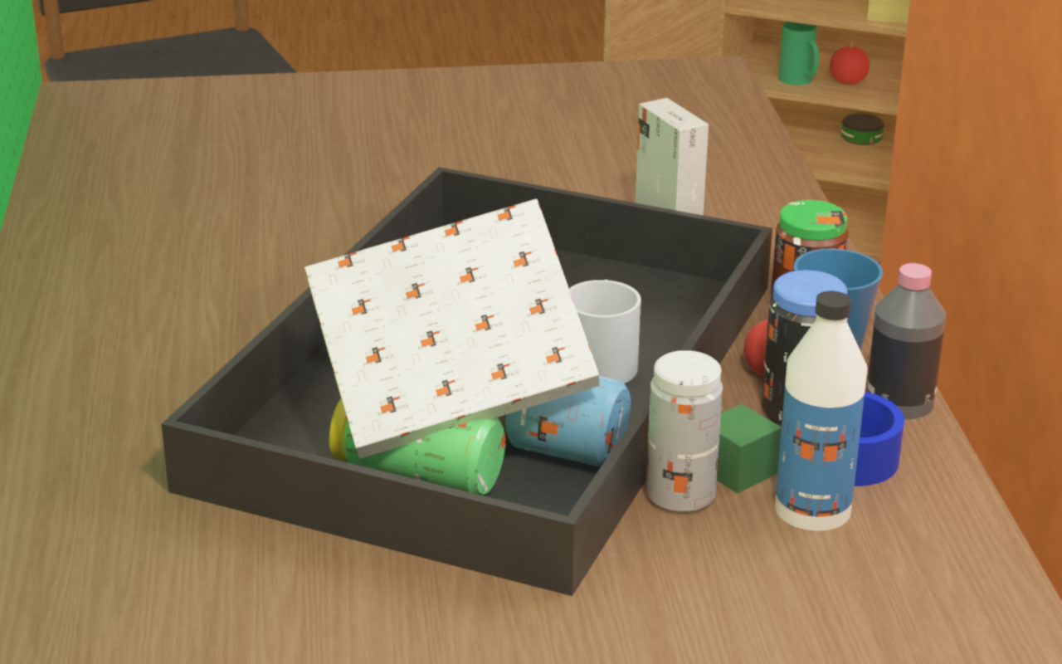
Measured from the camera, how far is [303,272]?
2131mm

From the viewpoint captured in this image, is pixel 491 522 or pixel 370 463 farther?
pixel 370 463

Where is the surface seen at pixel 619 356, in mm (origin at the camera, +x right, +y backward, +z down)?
(89, -1904, 25)

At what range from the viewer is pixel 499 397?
5.590 feet

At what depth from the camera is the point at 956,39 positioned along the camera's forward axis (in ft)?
8.289

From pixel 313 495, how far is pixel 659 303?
53.7cm

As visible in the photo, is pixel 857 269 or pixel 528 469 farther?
pixel 857 269

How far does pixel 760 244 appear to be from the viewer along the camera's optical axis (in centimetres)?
203.6

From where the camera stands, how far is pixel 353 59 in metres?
4.980

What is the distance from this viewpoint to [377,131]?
97.28 inches

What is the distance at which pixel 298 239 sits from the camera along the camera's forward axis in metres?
2.202

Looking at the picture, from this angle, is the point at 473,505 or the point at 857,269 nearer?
the point at 473,505

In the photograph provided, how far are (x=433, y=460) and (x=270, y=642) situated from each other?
0.237m

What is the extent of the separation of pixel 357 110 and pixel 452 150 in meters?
0.182

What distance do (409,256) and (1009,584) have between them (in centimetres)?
61.5

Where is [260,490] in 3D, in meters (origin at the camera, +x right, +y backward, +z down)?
(-0.243, -1.708, 0.142)

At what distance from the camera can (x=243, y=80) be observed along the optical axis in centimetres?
261.6
